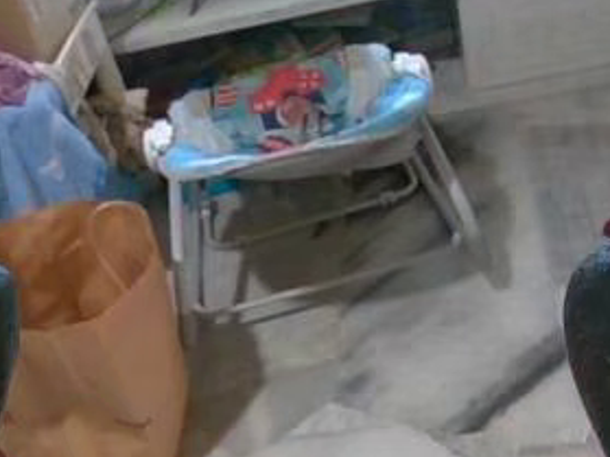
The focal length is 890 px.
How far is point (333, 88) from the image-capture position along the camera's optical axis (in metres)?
1.534

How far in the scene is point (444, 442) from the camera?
1.085 metres

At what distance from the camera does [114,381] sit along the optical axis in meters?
0.989

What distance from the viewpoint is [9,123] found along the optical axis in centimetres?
119.7

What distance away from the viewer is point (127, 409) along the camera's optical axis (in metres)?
1.022

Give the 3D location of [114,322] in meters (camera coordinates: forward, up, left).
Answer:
(0.939, -0.101, 0.203)

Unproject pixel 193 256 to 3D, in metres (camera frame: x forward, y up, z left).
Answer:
(1.521, -0.050, 0.191)

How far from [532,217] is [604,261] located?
1355 mm

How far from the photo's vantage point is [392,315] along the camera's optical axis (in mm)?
1292

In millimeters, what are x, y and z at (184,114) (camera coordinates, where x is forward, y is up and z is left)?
(1401, 178, 189)

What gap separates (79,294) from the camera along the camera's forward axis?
115.1 cm

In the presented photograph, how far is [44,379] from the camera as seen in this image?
3.216 ft

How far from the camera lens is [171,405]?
107.9 cm

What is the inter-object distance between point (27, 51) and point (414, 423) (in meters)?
0.770
